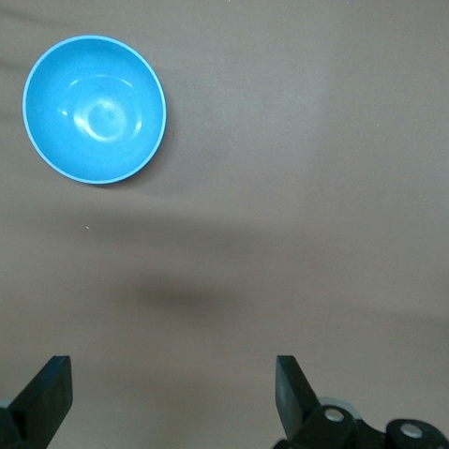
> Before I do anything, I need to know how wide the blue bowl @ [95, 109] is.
132 mm
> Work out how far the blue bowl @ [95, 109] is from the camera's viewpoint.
375 mm
